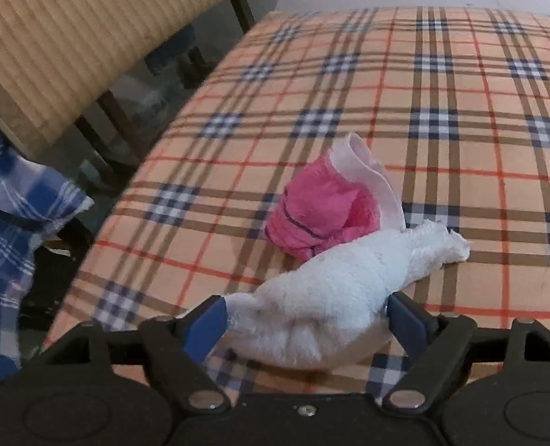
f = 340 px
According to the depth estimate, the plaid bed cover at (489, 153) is 206 mm from the camera.
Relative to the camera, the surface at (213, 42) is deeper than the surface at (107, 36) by 634 mm.
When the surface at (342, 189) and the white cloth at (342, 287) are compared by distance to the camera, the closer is the white cloth at (342, 287).
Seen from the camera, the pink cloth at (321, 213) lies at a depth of 188 mm.
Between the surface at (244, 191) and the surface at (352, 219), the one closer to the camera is the surface at (352, 219).
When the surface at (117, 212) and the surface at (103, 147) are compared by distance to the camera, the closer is the surface at (117, 212).
